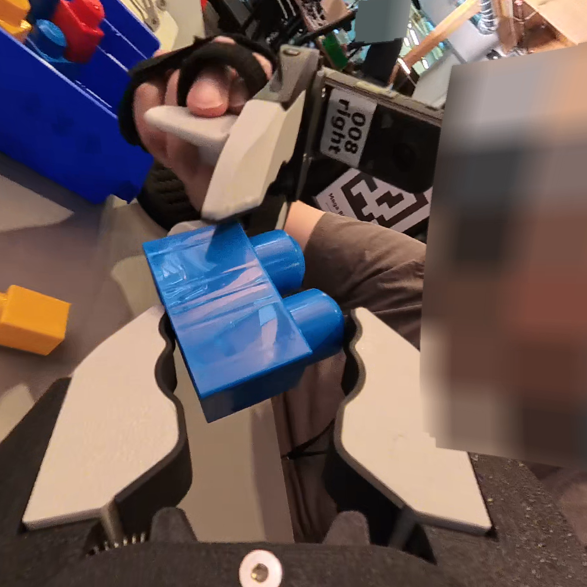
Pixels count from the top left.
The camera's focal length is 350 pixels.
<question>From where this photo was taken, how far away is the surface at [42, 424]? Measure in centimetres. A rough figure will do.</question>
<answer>7 centimetres</answer>
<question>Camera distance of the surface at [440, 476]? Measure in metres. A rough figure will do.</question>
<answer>0.07 metres</answer>
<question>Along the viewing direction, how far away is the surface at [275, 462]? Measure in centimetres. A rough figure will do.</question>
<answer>38 centimetres</answer>
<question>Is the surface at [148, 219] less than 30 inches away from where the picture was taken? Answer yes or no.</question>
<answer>yes</answer>
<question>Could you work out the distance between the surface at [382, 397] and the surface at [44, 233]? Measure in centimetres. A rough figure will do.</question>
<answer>33 centimetres</answer>
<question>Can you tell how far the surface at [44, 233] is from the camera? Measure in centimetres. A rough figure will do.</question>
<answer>29 centimetres</answer>
